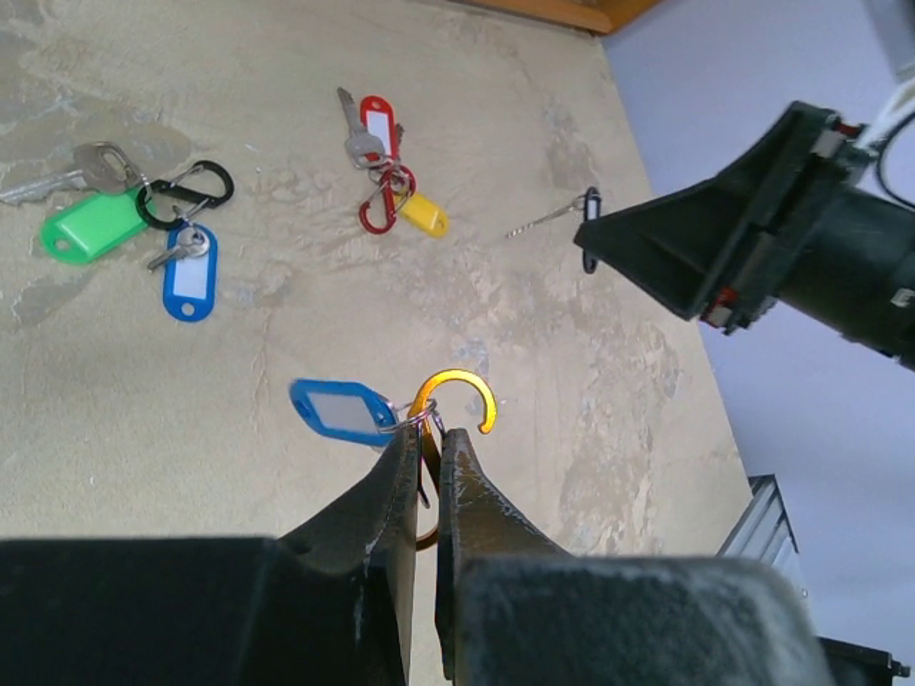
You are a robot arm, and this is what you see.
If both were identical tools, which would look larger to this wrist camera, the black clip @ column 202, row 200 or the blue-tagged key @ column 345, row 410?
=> the blue-tagged key
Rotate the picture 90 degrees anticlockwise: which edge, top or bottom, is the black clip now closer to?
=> bottom
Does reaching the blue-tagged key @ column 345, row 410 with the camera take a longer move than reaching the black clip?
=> no
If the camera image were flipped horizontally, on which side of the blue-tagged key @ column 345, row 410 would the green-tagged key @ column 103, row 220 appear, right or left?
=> right
